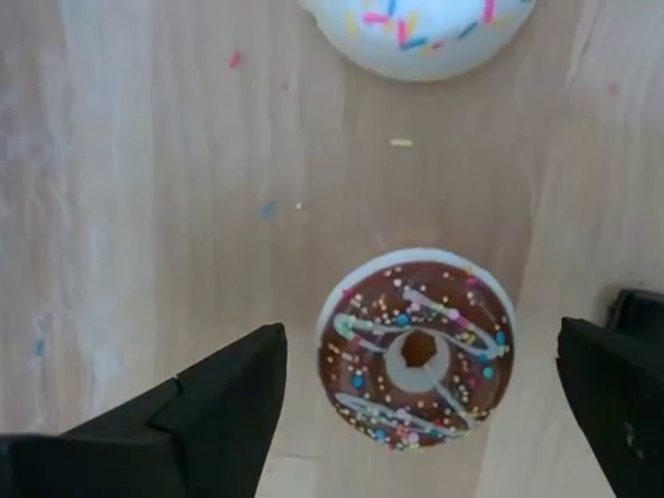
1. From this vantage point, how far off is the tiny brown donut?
About 10.7 cm
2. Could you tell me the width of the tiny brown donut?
About 4.5 cm
